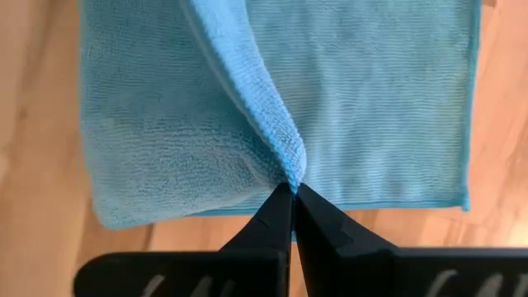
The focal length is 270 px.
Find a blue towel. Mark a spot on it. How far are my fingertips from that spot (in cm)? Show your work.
Where the fingertips would meet: at (293, 195), depth ≈ 10.9 cm
Blue towel: at (228, 65), depth ≈ 12.5 cm
Ahead = object depth − fingertip depth = 12.5 − 10.9 = 1.6 cm
Right of the fingertips ≈ -2.9 cm
Down from the fingertips ≈ -5.8 cm
Total distance = √(ahead² + right² + down²) = √(1.6² + (-2.9)² + (-5.8)²) = 6.7 cm
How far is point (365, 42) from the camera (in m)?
0.165
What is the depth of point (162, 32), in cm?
14.9
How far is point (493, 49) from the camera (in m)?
0.170
